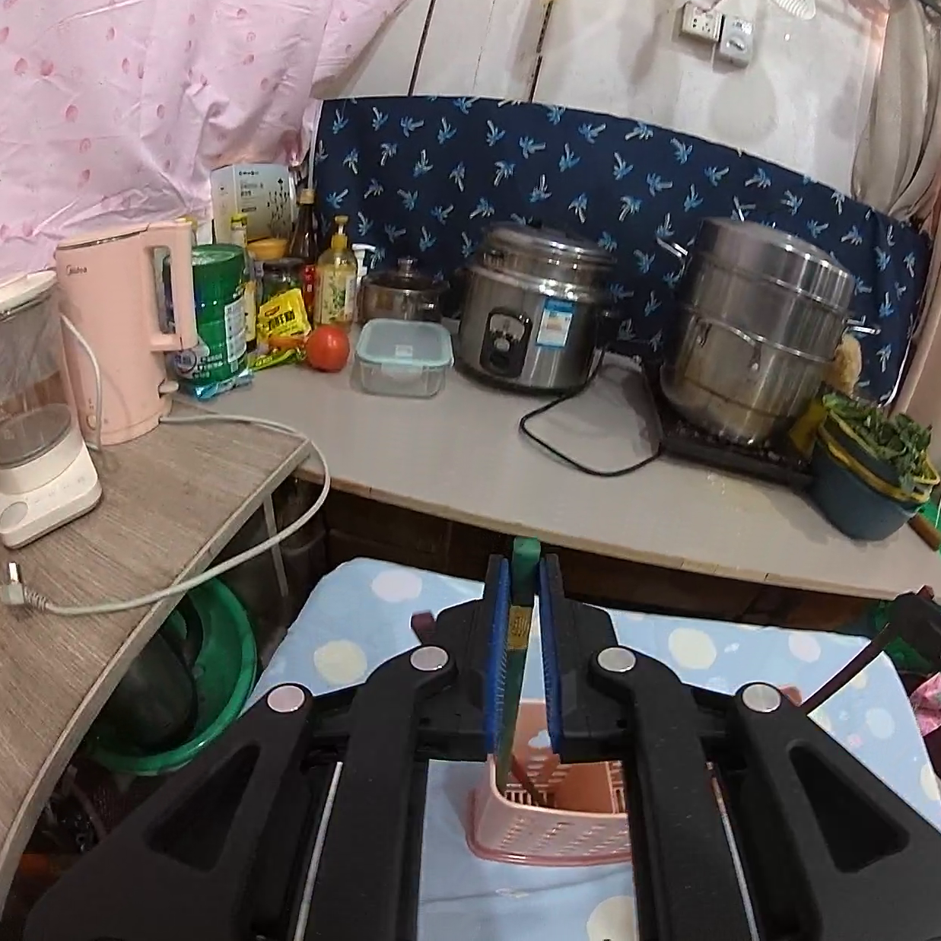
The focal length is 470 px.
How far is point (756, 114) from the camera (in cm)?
78.7
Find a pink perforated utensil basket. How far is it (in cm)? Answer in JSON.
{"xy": [543, 826], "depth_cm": 17.5}
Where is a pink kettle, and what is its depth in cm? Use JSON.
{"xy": [128, 332], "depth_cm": 37.3}
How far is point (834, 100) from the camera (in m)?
0.72
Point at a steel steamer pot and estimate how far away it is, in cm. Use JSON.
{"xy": [765, 332], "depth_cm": 57.8}
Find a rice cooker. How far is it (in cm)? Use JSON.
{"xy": [534, 310], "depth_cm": 69.0}
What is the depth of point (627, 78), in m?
0.80
